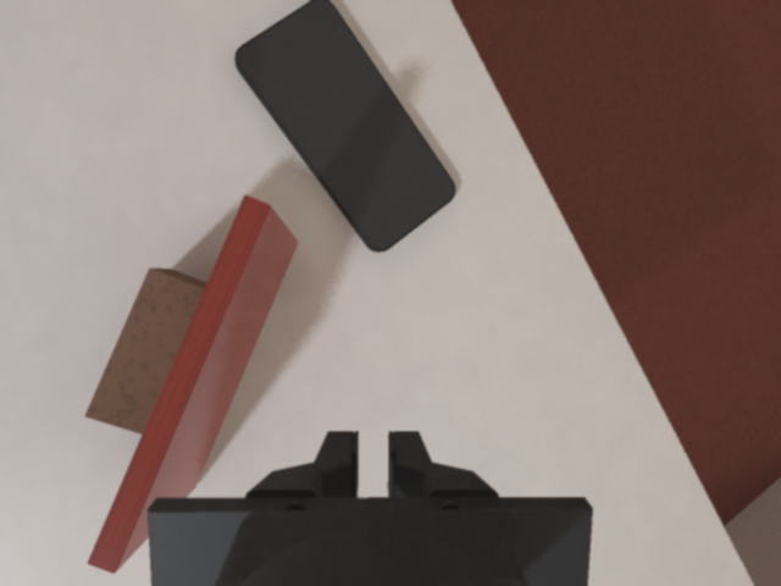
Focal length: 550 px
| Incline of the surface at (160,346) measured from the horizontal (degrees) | 0 |
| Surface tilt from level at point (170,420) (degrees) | 11 |
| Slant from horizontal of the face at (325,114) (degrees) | 0 |
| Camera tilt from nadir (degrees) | 15 |
